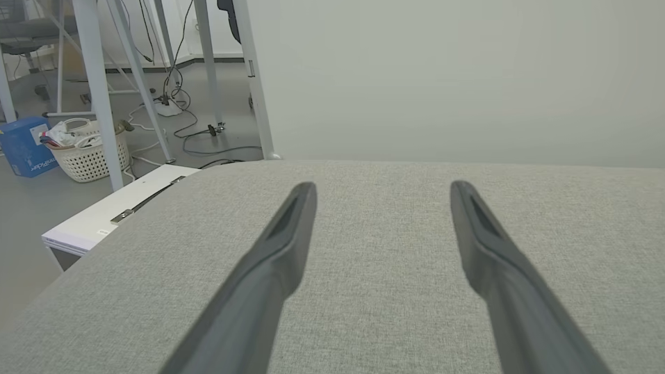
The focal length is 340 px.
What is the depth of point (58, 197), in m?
1.23
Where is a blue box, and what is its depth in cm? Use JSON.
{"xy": [21, 147], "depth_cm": 129.9}
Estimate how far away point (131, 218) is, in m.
0.42
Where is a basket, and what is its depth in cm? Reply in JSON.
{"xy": [87, 150], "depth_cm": 121.6}
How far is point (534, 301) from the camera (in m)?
0.07
